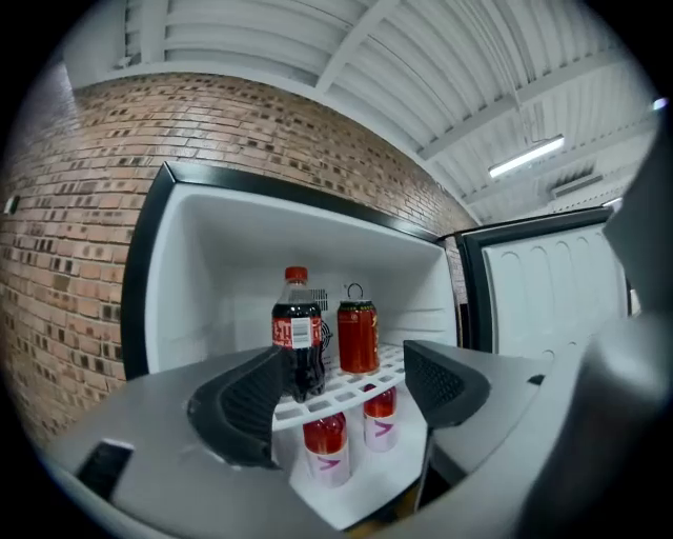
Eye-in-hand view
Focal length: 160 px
Between pixel (386,205) and pixel (426,154), how far is it? In centimeters, please. Tell me briefly.
Answer:
Measured in 3D, the distance from pixel (426,154) to pixel (386,205) is 143.7 centimetres.
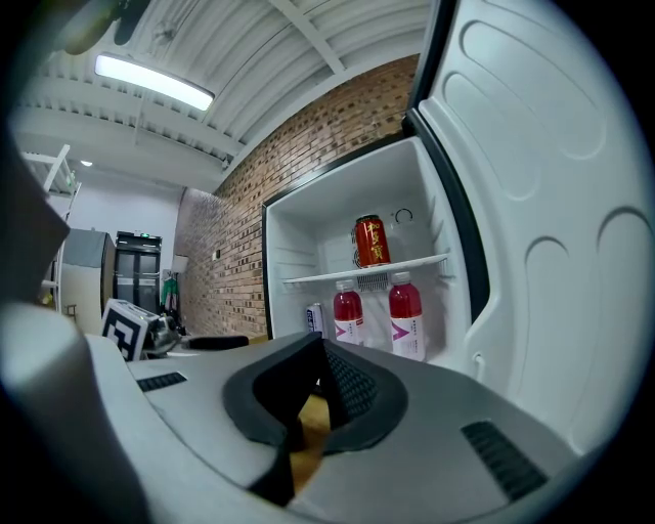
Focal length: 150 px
Between pixel (353,225) and pixel (466,257), how far is it? In centimeters, please. Tell me briefly.
Answer:
Measured in 3D, the distance from pixel (466,257) to pixel (353,225) is 36.0 centimetres.
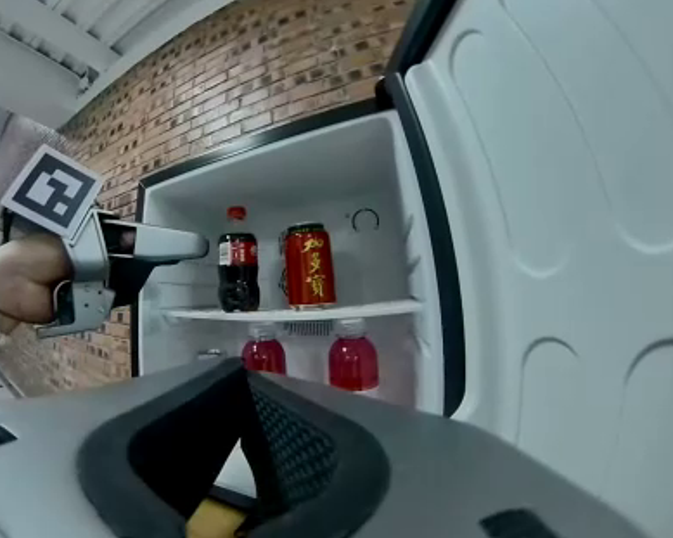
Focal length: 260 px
Between pixel (234,196) and pixel (144,128), how far is it? In centimeters, please. Tell me briefly.
Answer:
Measured in 3D, the distance from pixel (144,128) to pixel (234,196) is 100.9 centimetres.
